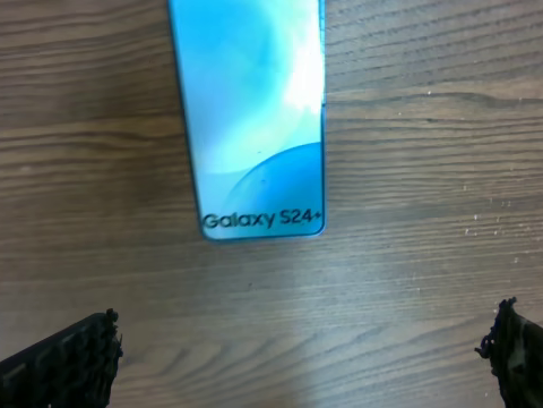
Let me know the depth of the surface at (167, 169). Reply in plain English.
The camera is 21.5 cm from the surface at (167, 169).
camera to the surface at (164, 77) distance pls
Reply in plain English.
Maybe 19.7 cm.
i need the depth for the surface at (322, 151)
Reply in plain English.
20.2 cm from the camera.
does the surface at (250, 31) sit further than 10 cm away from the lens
Yes
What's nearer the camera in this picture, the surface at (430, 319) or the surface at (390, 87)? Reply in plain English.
The surface at (390, 87).
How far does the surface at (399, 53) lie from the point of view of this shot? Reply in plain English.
Approximately 19.2 cm.
